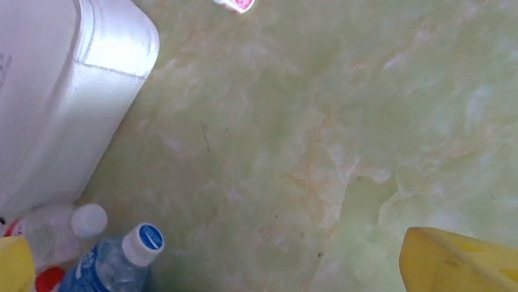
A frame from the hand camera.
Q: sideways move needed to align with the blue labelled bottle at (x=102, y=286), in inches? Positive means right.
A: -3.6
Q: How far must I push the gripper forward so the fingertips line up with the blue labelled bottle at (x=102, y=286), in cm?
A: 15.6
